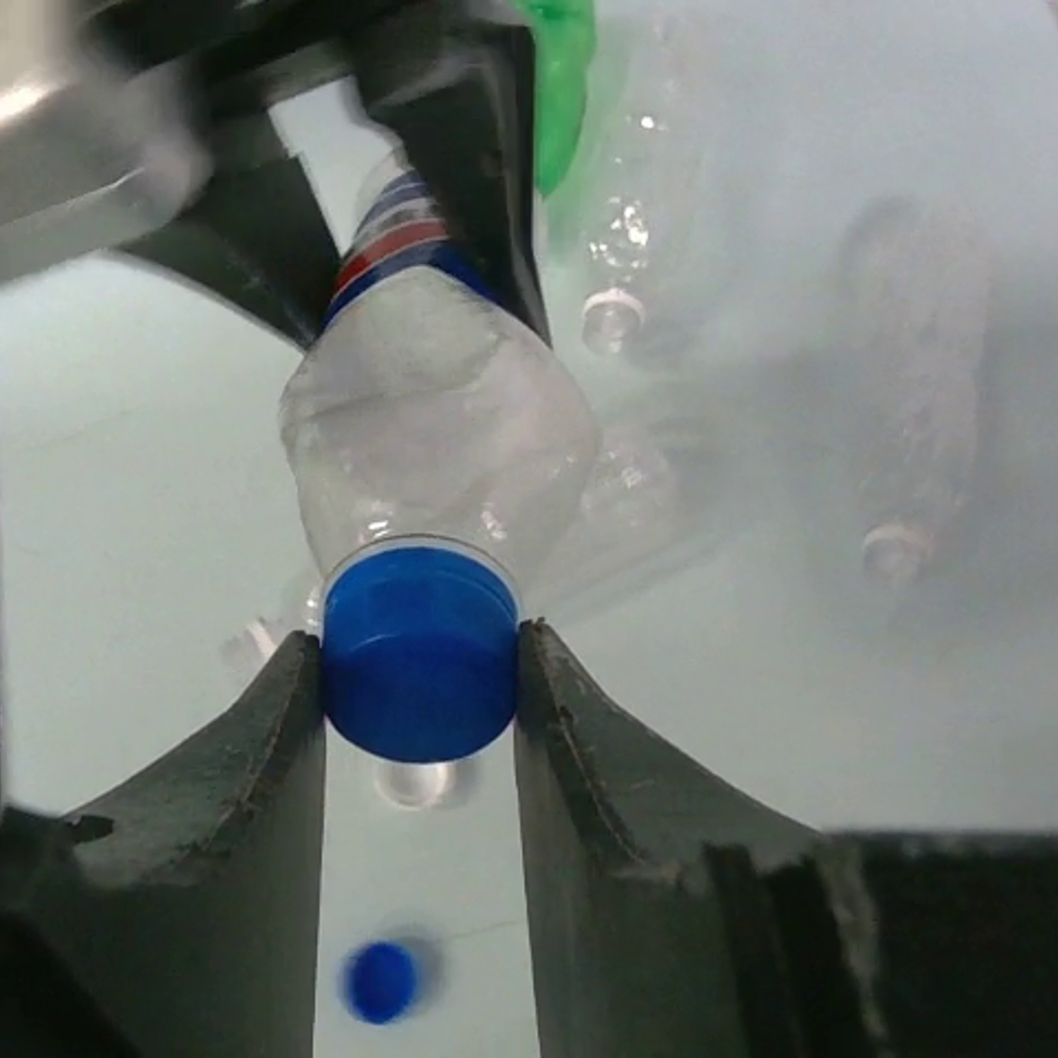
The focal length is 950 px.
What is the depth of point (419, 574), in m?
0.135
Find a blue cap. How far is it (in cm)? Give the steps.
Pixel: (422, 605)
Endpoints: (419, 545), (419, 761)
Apparent size = 761 - 545 = 216 px
Actual size ≈ 3.1 cm
Depth = focal length × actual size / apparent size = 950 × 3.1 / 216 = 13.6 cm
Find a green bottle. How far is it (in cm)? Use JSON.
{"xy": [565, 56], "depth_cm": 50.4}
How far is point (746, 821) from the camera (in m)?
0.074
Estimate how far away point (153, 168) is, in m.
0.102
